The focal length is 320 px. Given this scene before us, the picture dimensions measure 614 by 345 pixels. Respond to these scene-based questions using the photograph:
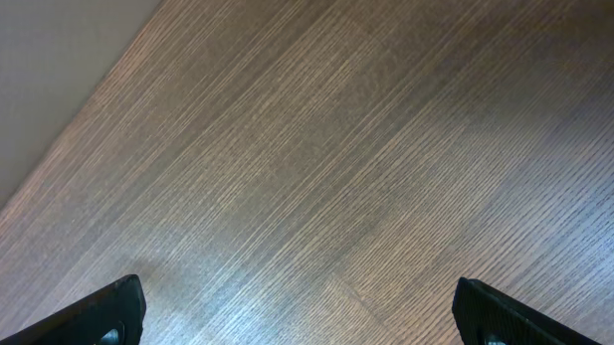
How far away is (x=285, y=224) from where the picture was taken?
0.908 feet

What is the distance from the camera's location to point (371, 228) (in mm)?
265

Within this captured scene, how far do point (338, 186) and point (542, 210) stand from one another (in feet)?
0.52

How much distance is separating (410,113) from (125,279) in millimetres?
238

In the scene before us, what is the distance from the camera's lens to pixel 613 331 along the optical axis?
0.766 ft

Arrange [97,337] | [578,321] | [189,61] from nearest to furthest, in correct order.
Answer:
[97,337]
[578,321]
[189,61]

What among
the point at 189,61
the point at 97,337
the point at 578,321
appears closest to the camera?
the point at 97,337

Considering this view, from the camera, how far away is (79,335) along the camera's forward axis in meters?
0.07

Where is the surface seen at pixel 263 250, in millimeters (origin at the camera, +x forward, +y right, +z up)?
(278, -37, -67)

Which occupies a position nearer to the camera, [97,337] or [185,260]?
[97,337]

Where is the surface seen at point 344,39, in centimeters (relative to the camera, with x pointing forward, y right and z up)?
(28.0, 3.3, 11.6)

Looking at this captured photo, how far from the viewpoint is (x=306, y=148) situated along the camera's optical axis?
0.913 ft

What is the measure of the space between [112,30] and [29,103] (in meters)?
0.09

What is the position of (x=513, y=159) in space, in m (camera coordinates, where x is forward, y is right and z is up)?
(0.252, 0.163, 0.010)

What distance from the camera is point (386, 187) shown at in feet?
0.87

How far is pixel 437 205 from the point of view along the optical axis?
0.26 m

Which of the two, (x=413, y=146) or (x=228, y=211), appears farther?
(x=228, y=211)

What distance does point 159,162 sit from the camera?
0.30m

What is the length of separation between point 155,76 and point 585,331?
41.3cm

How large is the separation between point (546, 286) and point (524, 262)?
23 mm

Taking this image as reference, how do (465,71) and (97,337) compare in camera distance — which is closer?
(97,337)

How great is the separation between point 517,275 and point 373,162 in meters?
0.14

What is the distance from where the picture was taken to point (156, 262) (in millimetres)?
292
